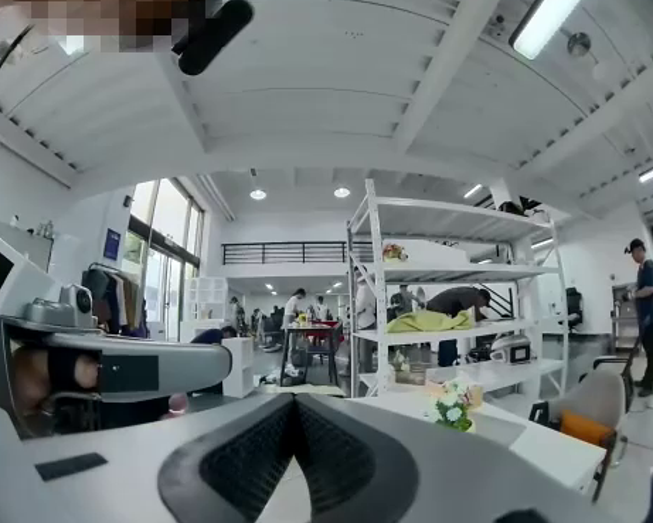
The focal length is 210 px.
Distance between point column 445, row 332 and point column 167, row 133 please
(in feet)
9.5 feet

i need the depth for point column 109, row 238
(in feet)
7.8 feet

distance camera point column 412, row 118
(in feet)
5.8 feet

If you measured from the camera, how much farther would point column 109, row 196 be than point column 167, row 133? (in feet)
2.3 feet

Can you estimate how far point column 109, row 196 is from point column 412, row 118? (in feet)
13.8 feet

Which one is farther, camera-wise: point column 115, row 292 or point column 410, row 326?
Point column 115, row 292

